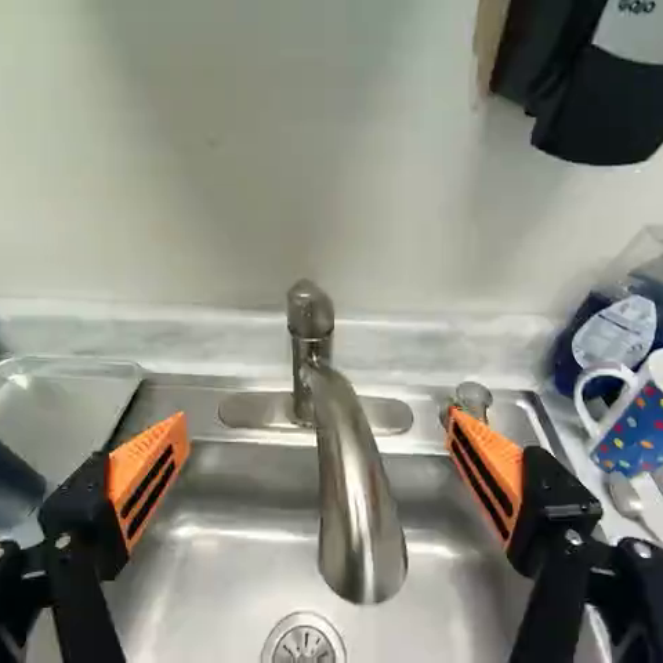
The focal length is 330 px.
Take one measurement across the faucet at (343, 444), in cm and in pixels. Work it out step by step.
Real size ≈ 23.4 cm
Edge pixels: (316, 285), (370, 603)
Size in pixels = √((370 - 316)² + (603 - 285)²) = 323 px
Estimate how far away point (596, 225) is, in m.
0.351
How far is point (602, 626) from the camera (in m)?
0.283
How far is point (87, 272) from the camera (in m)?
0.440
